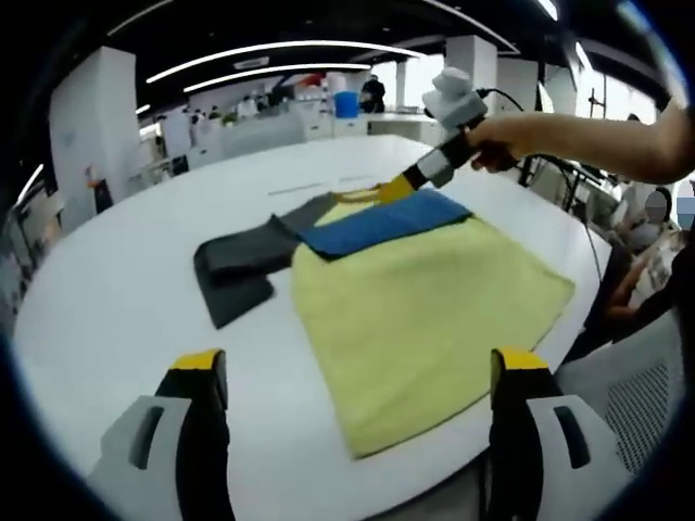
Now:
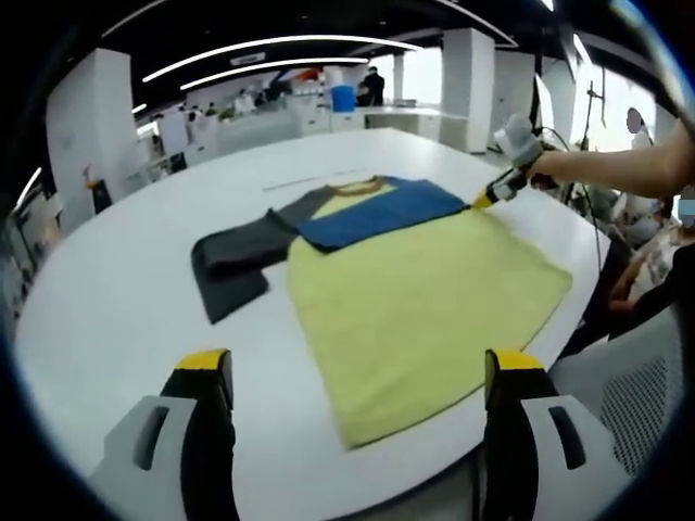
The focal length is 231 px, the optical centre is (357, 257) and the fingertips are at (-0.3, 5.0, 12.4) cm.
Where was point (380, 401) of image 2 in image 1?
[386, 409]
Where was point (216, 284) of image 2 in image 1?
[220, 290]
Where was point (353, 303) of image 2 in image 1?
[358, 311]
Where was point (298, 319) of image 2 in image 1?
[302, 326]
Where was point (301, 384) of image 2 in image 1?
[306, 392]
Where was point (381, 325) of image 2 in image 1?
[386, 332]
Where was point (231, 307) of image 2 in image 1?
[235, 313]
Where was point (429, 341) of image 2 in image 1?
[434, 349]
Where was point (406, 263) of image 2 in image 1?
[410, 271]
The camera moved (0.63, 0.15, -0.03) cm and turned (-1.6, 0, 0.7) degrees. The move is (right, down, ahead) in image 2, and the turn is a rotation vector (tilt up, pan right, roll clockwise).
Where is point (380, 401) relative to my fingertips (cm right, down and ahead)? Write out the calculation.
Match in image 1: (386, 409)
Lens distortion: too large to triangulate
Estimated depth ~ 16.3 cm
Right of the camera ~ 1.9 cm
Down from the camera ~ 11.9 cm
Offset = (right, down, depth) - fingertips = (1.9, 11.9, 16.3) - (-0.3, 5.0, 12.4) = (2.2, 6.9, 3.9) cm
Is that point where the fingertips would close? no
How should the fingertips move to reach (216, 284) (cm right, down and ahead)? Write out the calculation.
Match in image 1: (220, 290)
Lens distortion: too large to triangulate
Estimated depth ~ 27.5 cm
Right of the camera ~ -19.5 cm
Down from the camera ~ 3.8 cm
Offset = (right, down, depth) - fingertips = (-19.5, 3.8, 27.5) - (-0.3, 5.0, 12.4) = (-19.2, -1.2, 15.1) cm
Is that point where the fingertips would close? no
